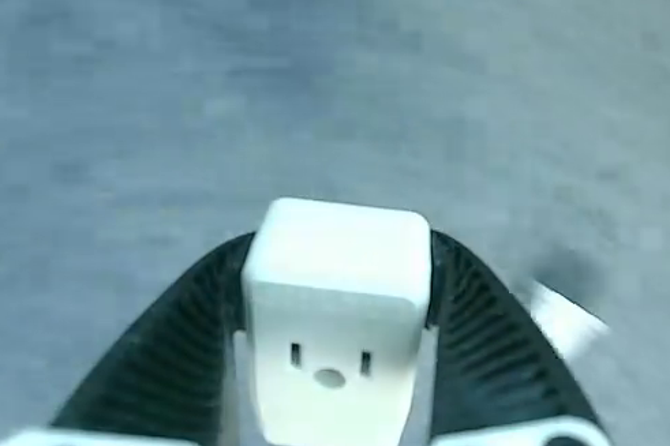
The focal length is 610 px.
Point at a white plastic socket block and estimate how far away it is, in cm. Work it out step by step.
Location: (336, 291)
Edge pixels: (246, 323), (420, 342)
Apparent span = √((420 - 246)² + (342 - 323)²) = 175 px
Real span ≈ 3.2 cm
Depth = focal length × real span / apparent span = 610 × 3.2 / 175 = 11.2 cm
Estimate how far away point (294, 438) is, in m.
0.13
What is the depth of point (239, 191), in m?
0.21
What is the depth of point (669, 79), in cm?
22.5
